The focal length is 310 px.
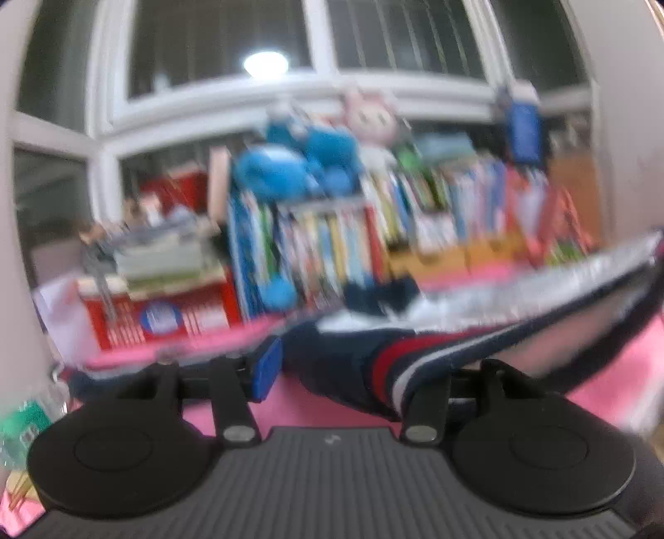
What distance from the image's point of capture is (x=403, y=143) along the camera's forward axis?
0.867 meters

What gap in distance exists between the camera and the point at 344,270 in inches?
30.71

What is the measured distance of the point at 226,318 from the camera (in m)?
0.648

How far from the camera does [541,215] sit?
0.759m

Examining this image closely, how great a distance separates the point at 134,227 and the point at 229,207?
21.0 cm

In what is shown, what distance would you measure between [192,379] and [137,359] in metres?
0.557

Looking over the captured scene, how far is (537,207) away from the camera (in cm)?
78.3

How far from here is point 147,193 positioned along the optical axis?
1.852 ft

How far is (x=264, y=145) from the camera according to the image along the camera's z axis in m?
0.651

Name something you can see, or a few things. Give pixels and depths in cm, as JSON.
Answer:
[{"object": "red box", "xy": [165, 319], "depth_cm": 61.2}, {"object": "book spines", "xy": [332, 249], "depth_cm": 76.8}]

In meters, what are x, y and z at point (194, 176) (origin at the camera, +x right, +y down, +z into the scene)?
(-0.298, -0.201, 0.613)

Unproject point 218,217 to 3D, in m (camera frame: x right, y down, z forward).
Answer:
(-0.237, -0.107, 0.621)

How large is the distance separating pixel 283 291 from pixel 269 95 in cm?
54.6

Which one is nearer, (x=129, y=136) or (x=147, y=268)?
(x=147, y=268)

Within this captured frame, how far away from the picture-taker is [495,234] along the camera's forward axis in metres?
0.837

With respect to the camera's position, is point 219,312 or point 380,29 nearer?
point 219,312

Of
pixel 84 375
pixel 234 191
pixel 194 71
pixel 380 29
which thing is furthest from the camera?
pixel 380 29

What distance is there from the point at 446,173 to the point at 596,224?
0.505m
